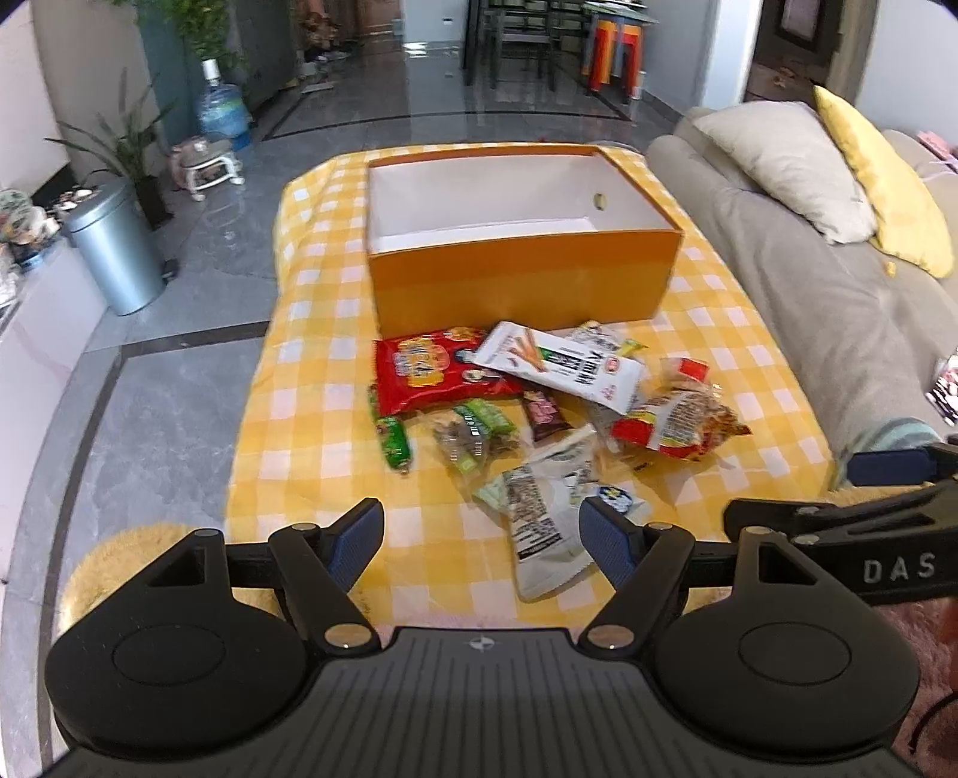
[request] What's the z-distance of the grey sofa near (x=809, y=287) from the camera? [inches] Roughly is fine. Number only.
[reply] 22
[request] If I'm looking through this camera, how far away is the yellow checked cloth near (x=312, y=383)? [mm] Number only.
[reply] 398
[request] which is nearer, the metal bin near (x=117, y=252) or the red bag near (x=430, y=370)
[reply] red bag
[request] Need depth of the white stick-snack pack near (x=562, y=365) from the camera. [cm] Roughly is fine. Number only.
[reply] 37
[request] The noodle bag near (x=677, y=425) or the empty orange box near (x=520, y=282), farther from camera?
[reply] empty orange box
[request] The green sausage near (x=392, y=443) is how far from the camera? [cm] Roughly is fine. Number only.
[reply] 35
